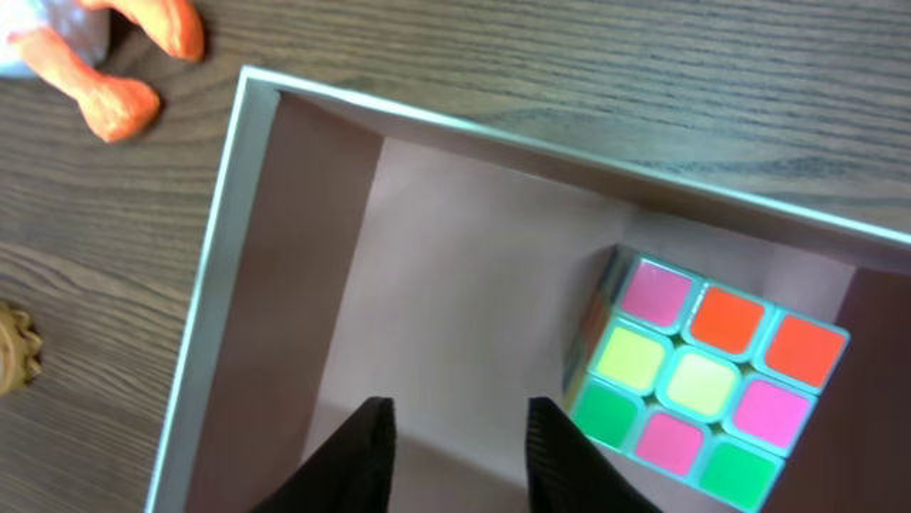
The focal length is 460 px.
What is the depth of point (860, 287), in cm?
15.8
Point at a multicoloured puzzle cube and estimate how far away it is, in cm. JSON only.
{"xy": [701, 365], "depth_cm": 12.4}
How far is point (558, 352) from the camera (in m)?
0.19
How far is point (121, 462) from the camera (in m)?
0.25
